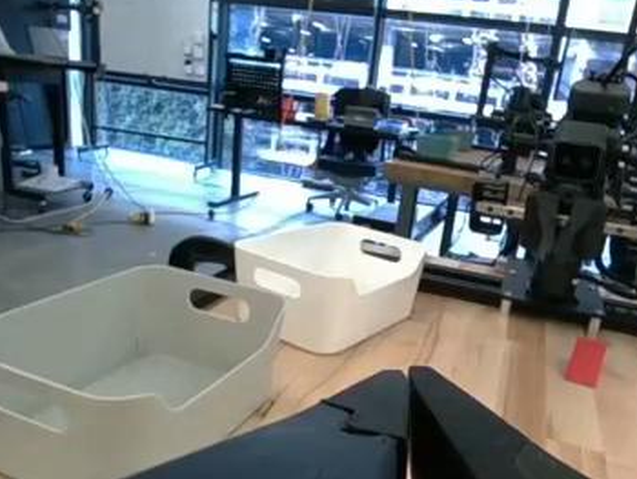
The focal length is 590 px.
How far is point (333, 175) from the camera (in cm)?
383.5
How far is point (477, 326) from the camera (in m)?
0.680
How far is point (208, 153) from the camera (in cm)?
471.9
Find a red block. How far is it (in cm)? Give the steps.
Location: (585, 368)
Endpoints: (579, 382), (594, 339)
Apparent size = √((594 − 579)² + (382 − 339)²) = 46 px
Real size ≈ 4.5 cm
Distance = focal length × real size / apparent size = 590 × 4.5 / 46 = 57.7 cm
